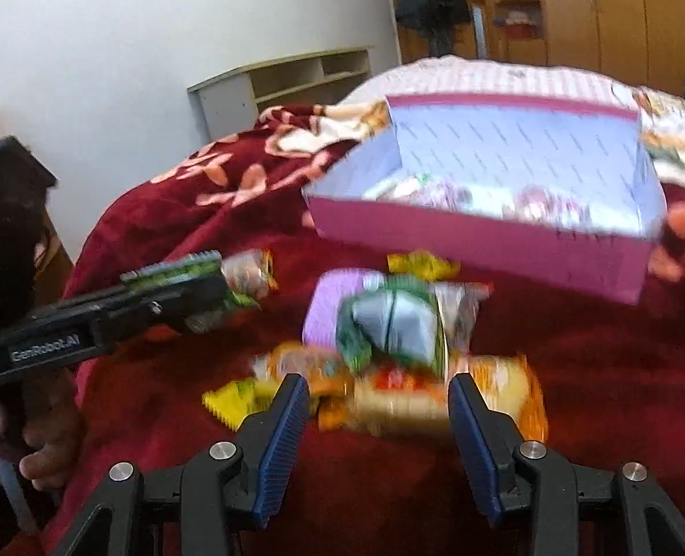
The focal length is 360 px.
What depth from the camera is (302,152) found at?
21.80 inches

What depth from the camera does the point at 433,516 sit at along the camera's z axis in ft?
0.355

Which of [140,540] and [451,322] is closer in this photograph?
[140,540]

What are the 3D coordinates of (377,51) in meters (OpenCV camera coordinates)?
(0.268, -2.076, 2.792)

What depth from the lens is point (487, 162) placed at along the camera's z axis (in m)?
0.347

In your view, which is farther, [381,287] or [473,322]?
[473,322]

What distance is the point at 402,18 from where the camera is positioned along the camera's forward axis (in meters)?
2.747

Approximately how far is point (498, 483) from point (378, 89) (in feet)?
3.798

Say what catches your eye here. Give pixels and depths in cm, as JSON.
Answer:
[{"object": "low shelf", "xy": [287, 81], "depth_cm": 161.8}, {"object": "green bag", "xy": [180, 269], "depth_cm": 17.7}]

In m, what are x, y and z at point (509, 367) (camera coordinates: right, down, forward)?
(0.072, 0.039, 0.141)

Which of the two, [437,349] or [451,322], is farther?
[451,322]

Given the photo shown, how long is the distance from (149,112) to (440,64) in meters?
1.261

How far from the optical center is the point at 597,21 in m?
1.603

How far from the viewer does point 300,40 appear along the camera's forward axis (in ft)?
6.544

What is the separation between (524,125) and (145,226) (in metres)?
0.447

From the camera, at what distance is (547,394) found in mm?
139

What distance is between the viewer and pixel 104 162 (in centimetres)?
121.0

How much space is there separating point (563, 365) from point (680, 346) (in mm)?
77
